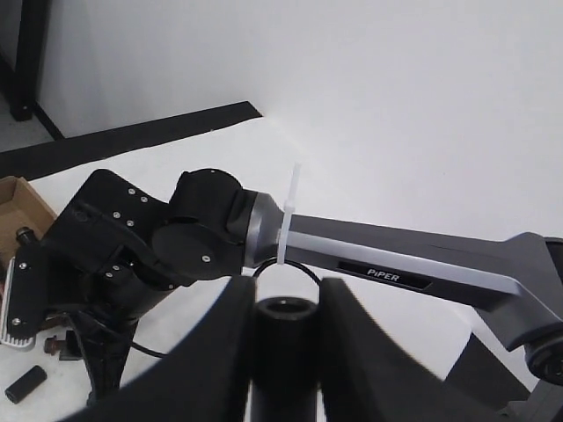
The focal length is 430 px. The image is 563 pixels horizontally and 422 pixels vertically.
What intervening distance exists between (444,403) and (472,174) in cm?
70.4

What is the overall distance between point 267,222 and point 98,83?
1.172m

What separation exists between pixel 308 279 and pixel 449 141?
1.052ft

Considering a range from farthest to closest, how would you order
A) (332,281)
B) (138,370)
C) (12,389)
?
(138,370) → (12,389) → (332,281)

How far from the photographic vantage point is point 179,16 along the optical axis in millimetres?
1007

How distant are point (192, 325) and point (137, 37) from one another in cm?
84.4

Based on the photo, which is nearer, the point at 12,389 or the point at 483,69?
the point at 12,389

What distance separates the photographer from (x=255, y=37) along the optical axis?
88.9 cm

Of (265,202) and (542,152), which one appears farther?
(542,152)

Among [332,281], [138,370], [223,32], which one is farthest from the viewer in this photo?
[223,32]

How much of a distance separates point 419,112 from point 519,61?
0.162m

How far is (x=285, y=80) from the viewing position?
2.881ft

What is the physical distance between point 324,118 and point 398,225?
0.823 feet

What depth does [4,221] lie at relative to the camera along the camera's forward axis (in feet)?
1.736

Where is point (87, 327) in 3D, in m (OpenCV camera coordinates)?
(-0.162, 0.113, 0.366)

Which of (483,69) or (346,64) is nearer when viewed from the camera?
(483,69)

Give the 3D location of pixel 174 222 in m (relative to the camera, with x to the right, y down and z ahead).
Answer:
(-0.078, 0.022, 0.313)

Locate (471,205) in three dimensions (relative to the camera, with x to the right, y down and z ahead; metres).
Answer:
(0.313, 0.022, 0.724)

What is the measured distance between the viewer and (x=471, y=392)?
0.696 m

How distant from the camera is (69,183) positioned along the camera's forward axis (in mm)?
606

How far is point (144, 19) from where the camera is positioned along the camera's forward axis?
108.5 cm

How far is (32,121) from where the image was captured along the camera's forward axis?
1564 millimetres

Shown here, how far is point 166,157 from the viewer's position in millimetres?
723
